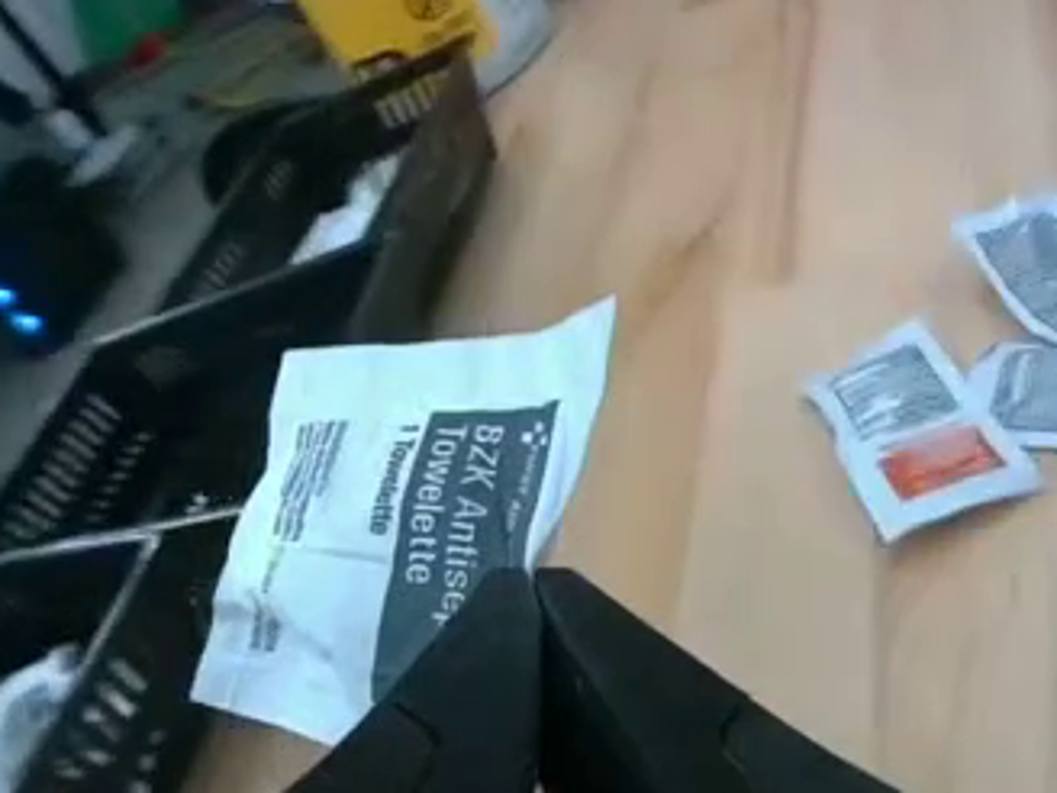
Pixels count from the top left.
**Question:** With the gripper opened to 4.3 centimetres, will the white packet seen at x=932, y=462 fit between the fingers? (Y/N)
**Answer:** Y

**Question:** Give me the range from the camera to the white packet seen at x=932, y=462.
**Answer:** 22.4 centimetres

